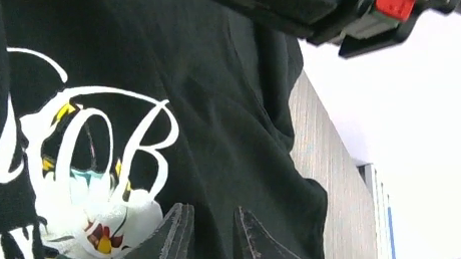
Pulling the black T-shirt located at (149, 92) toward the side edge of the photo it's closest to: left or right?
Answer:
Left.
To centre the black T-shirt located at (149, 92), which direction would be counterproductive to pan, right or left?
Answer:
Right.
